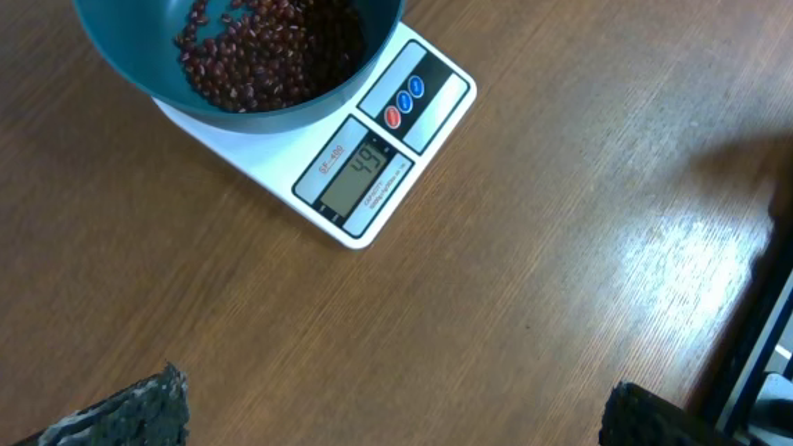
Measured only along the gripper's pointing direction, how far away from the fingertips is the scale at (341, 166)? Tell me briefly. Approx. 22.3 centimeters.
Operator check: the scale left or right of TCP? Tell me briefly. Going by the photo, left.
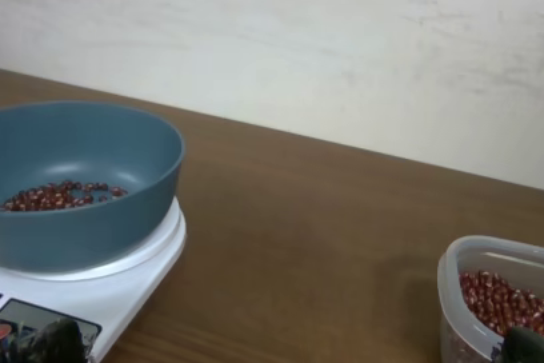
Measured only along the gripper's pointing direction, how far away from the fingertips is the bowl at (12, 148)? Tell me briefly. Approx. 25.3 centimeters.
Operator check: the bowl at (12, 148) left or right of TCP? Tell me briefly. Going by the photo, left.
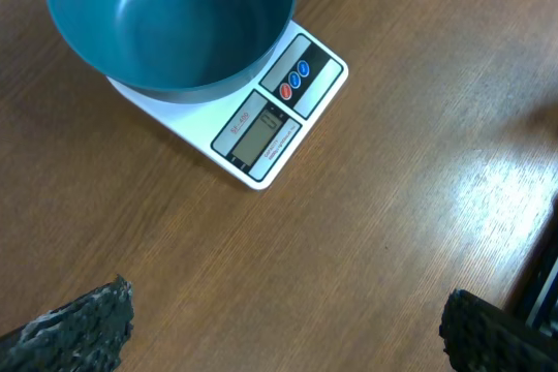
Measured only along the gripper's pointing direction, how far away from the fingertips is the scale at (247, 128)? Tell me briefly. Approx. 22.2 centimeters.
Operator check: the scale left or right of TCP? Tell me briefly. Going by the photo, left.
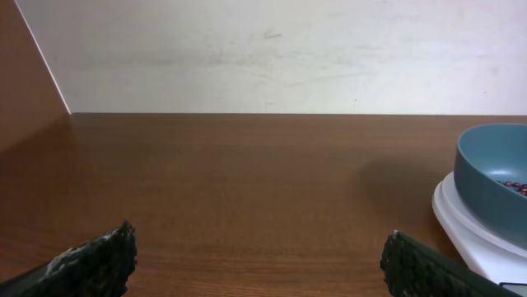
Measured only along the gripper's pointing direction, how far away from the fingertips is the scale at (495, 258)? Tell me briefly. Approx. 10.9 centimeters.
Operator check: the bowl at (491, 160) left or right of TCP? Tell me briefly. Going by the photo, right.
